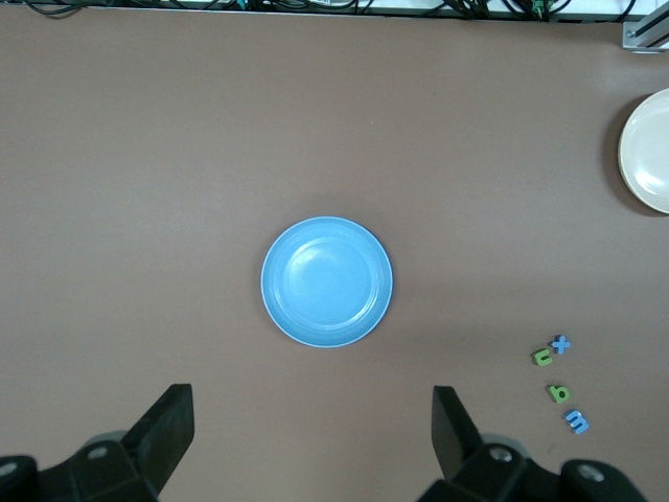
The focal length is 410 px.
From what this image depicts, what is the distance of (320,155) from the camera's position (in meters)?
0.638

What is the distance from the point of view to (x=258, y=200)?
636 millimetres

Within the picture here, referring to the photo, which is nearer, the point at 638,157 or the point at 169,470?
the point at 169,470

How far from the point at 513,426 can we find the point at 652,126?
20.94 inches

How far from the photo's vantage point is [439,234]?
64.5cm

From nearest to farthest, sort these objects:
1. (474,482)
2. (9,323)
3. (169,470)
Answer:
(474,482)
(169,470)
(9,323)

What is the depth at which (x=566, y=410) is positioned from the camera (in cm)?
65.7

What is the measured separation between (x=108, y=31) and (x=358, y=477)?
80.7cm

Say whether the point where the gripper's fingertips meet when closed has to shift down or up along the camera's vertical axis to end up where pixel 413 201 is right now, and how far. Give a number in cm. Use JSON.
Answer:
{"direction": "up", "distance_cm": 14.8}

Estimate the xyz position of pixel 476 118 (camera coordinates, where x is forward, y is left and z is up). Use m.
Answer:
(0.643, -0.220, 0.218)

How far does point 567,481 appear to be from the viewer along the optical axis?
0.311ft

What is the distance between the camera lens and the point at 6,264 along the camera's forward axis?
62.8 centimetres

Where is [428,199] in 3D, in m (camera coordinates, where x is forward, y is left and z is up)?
(0.644, -0.143, 0.089)

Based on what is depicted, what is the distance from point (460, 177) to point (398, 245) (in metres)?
0.147

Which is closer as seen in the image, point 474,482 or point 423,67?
point 474,482

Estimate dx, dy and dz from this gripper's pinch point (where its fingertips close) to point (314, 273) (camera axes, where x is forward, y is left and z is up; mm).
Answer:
(470, 27, 34)

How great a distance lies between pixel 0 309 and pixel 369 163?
2.040ft

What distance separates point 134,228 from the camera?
63.2 centimetres

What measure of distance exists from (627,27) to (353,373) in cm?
70.9

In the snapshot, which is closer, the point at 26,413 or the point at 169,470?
the point at 169,470

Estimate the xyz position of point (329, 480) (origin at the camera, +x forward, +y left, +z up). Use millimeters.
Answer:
(649, 13, -363)

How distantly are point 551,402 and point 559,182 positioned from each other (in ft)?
1.172

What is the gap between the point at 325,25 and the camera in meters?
0.634

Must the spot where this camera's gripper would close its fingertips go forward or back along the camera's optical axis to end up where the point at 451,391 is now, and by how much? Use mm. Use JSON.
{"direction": "back", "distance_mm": 22}

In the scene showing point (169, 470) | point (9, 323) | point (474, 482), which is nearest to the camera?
point (474, 482)

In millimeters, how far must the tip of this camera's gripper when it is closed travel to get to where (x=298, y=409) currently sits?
517

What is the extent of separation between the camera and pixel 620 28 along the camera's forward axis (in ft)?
2.126
